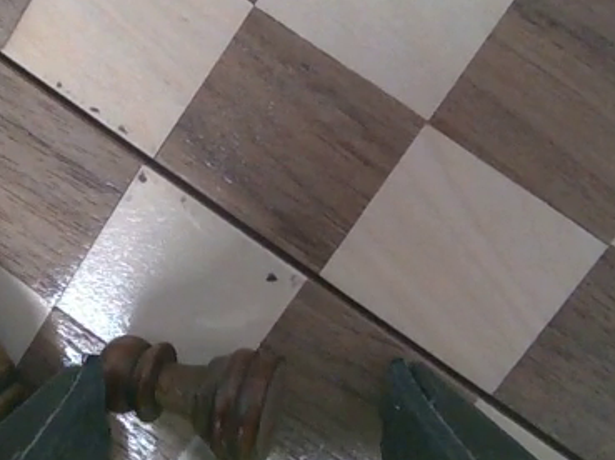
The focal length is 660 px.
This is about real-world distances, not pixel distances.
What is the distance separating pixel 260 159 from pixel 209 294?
0.074 feet

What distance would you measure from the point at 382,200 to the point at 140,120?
39 millimetres

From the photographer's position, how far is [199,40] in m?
0.095

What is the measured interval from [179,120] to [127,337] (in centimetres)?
3.6

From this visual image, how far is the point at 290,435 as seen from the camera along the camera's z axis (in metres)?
0.105

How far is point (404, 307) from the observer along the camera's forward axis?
10.1 centimetres

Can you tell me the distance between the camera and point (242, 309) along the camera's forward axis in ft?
0.335

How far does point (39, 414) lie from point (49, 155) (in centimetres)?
4.4

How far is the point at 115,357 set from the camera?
3.99 inches

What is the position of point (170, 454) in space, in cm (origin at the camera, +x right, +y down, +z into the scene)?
(-2.2, 3.6, 10.7)

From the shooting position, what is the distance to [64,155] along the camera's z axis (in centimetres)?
9.9

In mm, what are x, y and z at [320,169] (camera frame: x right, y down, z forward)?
(2, -9, 98)

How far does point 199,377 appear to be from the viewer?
99 millimetres

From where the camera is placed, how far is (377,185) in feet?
0.321

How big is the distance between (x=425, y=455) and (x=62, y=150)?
0.067 meters

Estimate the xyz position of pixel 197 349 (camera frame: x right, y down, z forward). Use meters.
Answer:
(-0.017, 0.019, 0.104)

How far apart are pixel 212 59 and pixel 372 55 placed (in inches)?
0.93

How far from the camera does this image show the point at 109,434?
97mm
